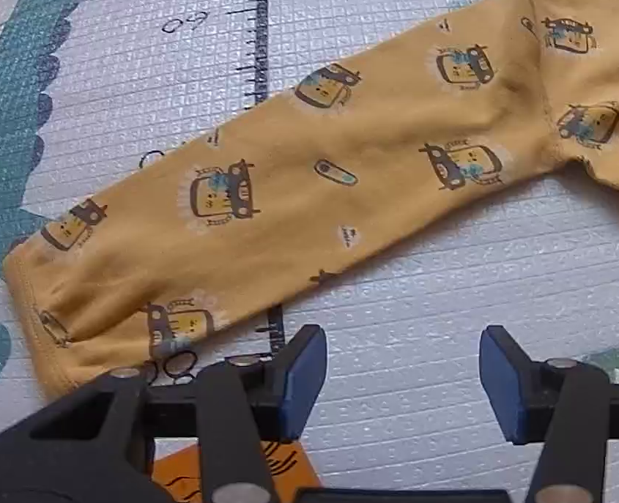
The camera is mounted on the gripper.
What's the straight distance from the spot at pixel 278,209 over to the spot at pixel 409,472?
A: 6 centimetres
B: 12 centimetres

B

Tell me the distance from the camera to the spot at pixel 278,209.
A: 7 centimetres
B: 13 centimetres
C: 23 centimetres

C

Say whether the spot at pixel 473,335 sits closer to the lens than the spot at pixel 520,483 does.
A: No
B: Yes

A

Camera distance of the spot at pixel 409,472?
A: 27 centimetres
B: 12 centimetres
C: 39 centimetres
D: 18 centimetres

D

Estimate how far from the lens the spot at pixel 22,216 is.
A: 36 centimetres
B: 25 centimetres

B

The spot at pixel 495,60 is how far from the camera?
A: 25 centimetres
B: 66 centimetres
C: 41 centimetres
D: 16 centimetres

A

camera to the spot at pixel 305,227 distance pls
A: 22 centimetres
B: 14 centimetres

A

